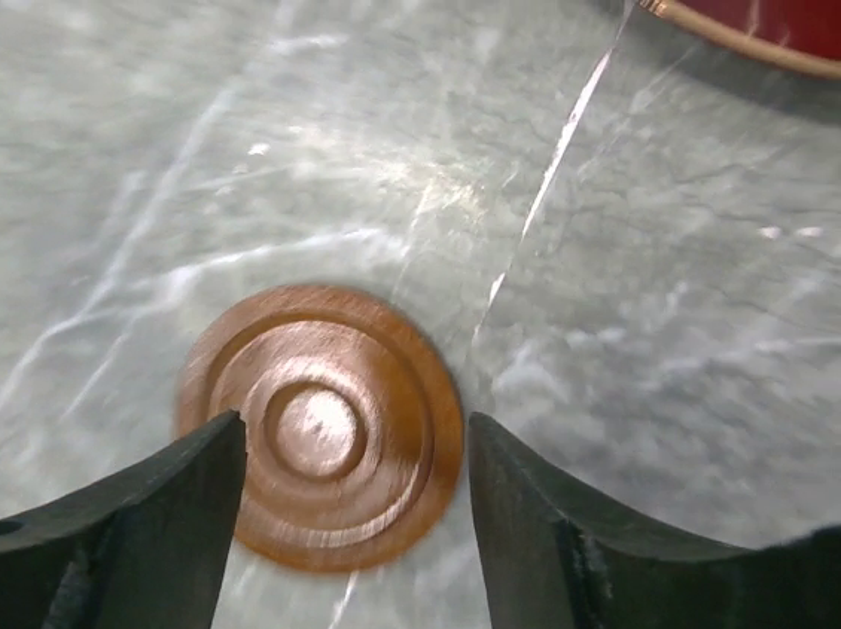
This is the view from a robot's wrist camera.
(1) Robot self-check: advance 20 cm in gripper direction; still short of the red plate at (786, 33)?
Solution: No.
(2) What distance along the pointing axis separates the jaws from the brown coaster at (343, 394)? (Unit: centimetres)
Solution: 4.3
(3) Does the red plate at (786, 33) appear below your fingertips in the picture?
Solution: No.
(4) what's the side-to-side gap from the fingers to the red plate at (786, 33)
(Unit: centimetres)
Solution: 11.8 right
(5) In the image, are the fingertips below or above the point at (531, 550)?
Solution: Above.
